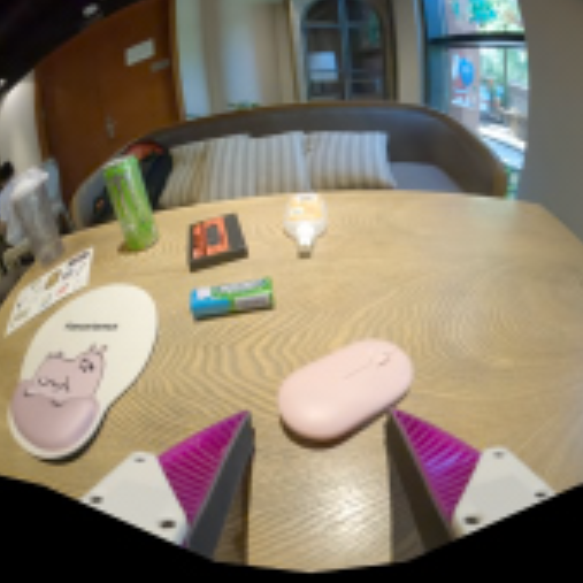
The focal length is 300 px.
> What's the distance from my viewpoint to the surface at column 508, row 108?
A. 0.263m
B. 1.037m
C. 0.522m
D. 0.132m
B
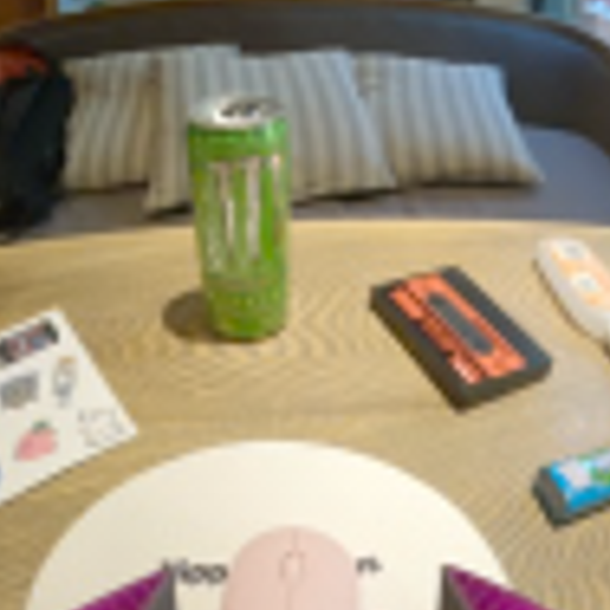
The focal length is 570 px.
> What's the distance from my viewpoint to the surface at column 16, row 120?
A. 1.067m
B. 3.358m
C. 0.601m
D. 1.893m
A
